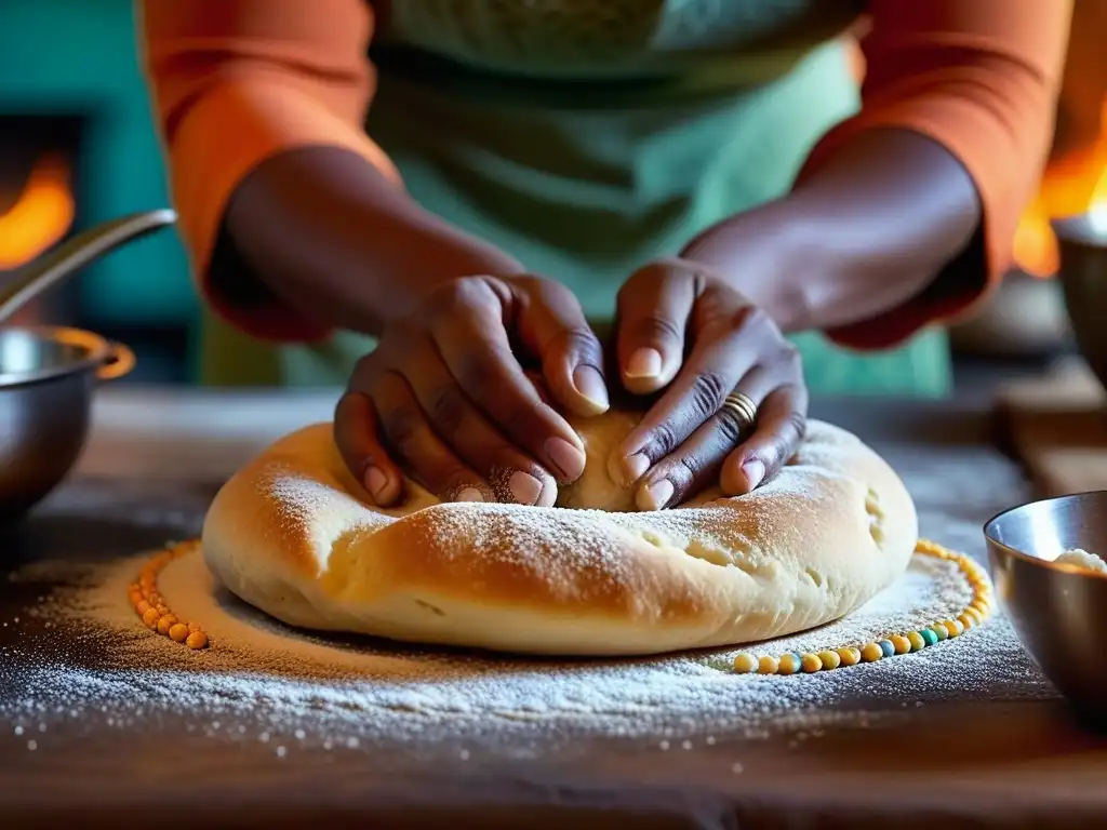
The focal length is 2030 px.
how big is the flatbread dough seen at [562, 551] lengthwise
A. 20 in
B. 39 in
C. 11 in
C.
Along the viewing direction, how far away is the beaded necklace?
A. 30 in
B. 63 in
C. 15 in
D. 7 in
A.
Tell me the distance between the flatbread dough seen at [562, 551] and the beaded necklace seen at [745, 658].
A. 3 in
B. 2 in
A.
